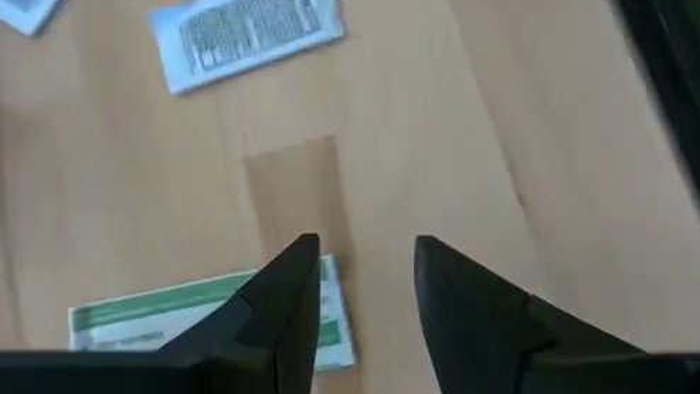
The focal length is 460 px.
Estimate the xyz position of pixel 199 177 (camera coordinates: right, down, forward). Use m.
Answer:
(-0.050, -0.006, 0.149)

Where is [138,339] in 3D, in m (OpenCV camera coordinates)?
(-0.067, 0.045, 0.143)

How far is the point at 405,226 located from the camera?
0.472 feet

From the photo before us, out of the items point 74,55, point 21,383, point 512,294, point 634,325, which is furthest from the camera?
point 74,55

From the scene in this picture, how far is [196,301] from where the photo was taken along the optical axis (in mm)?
143

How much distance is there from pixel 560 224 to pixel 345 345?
0.075 m

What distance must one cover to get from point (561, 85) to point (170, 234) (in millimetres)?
135

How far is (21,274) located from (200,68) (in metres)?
0.090

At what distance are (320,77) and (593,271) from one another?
0.104m

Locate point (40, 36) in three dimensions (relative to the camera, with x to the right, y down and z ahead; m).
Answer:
(-0.113, -0.059, 0.159)

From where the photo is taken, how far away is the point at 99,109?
15.4 centimetres

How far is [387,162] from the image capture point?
0.147 meters

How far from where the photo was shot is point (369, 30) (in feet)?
0.504

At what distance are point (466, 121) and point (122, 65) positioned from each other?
0.392ft

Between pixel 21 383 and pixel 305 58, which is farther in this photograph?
pixel 305 58

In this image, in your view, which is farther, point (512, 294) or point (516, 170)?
point (516, 170)

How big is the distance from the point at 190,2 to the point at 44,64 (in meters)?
0.057

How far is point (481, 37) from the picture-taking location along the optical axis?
0.497ft

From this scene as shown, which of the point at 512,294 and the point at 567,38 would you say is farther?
the point at 567,38

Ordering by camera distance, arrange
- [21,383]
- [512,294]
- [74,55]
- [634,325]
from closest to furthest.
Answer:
[21,383] → [512,294] → [634,325] → [74,55]

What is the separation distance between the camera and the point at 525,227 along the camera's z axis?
0.467 ft

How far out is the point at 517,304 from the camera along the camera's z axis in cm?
7.4

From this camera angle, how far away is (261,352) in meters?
0.055
